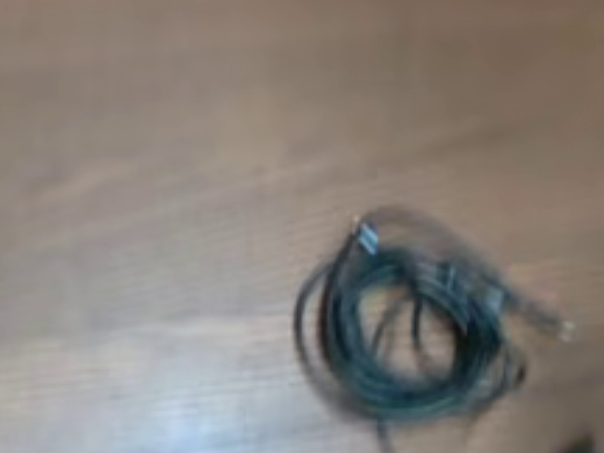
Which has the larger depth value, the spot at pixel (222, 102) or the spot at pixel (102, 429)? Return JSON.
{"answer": "spot at pixel (222, 102)"}

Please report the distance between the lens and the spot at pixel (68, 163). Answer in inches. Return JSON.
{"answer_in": 24.1}

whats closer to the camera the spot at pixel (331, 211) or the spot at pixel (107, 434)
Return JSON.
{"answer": "spot at pixel (107, 434)"}

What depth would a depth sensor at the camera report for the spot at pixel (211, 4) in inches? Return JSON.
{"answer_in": 28.0}

